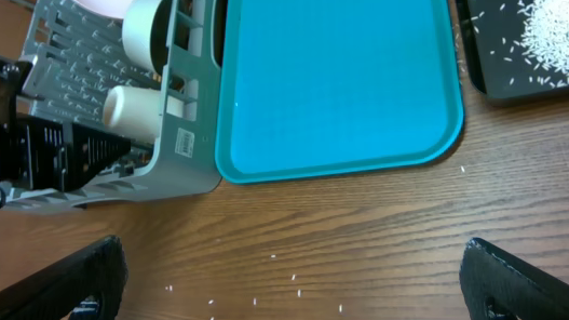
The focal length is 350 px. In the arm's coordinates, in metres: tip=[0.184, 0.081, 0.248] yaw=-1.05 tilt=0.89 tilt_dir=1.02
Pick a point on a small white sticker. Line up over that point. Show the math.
Small white sticker: at (185, 135)
Where the gripper would land: (442, 249)
Offset right in the image ≈ -0.271 m
Offset up in the image ≈ 0.129 m
Image right, in the arm's axes = (cos(yaw), sin(yaw)) = (cos(-1.05), sin(-1.05)) = (0.498, -0.867)
Image up, in the arm's axes = (-sin(yaw), cos(yaw)) = (0.867, 0.498)
Move = offset right × image right + offset up × image up = -0.271 × (0.498, -0.867) + 0.129 × (0.867, 0.498) = (-0.023, 0.299) m
Target = tip + move = (0.184, 0.081) + (-0.023, 0.299) = (0.161, 0.380) m
Length of the move = √((-0.023)² + 0.299²) = 0.300 m
Lined up to begin with (within 0.02 m)? 0.300 ≥ 0.02, so no
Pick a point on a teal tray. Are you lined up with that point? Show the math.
Teal tray: at (341, 103)
Where the gripper would land: (442, 249)
Offset right in the image ≈ -0.090 m
Offset up in the image ≈ 0.158 m
Image right, in the arm's axes = (cos(yaw), sin(yaw)) = (cos(-1.05), sin(-1.05)) = (0.498, -0.867)
Image up, in the arm's axes = (-sin(yaw), cos(yaw)) = (0.867, 0.498)
Move = offset right × image right + offset up × image up = -0.090 × (0.498, -0.867) + 0.158 × (0.867, 0.498) = (0.092, 0.157) m
Target = tip + move = (0.184, 0.081) + (0.092, 0.157) = (0.276, 0.238) m
Length of the move = √(0.092² + 0.157²) = 0.182 m
Lined up (within 0.02 m)? 0.182 ≥ 0.02, so no
